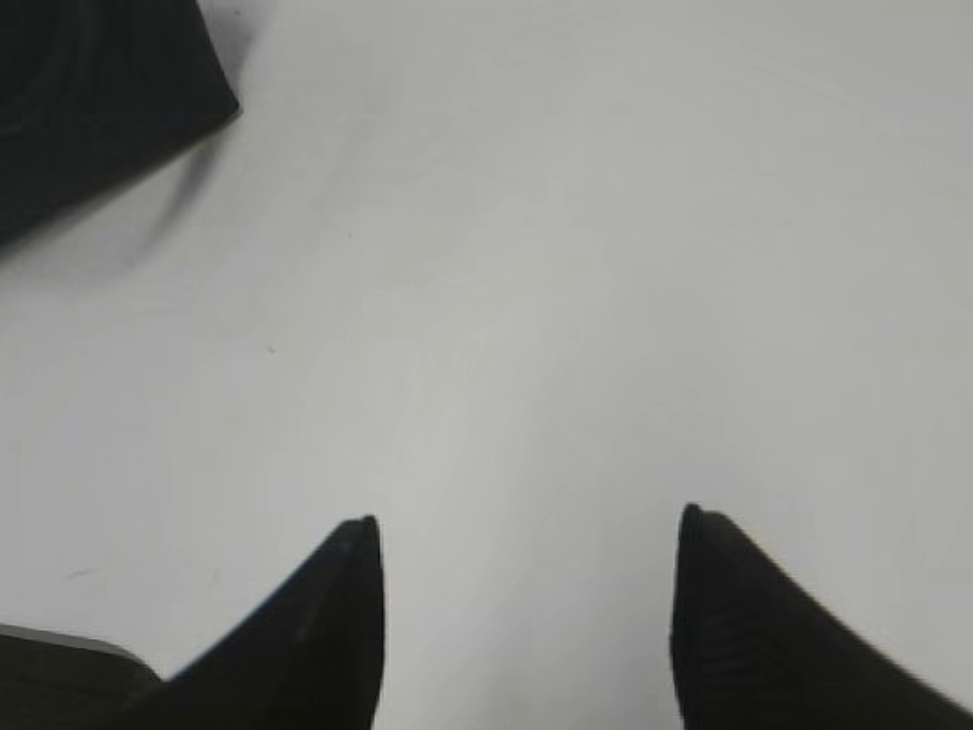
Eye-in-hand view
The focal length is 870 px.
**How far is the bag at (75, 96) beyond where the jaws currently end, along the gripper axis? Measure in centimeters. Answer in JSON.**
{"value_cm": 32.7}

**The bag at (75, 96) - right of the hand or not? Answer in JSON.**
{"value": false}

